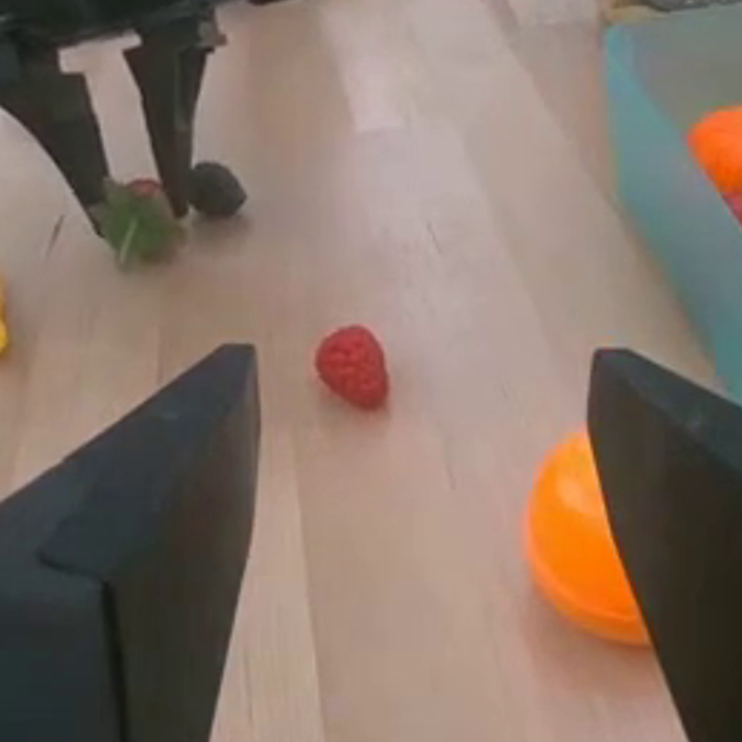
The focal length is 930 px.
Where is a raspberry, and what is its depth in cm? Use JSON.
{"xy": [353, 362], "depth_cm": 31.2}
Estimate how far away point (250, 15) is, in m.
0.601
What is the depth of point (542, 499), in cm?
24.2
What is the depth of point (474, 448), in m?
0.296
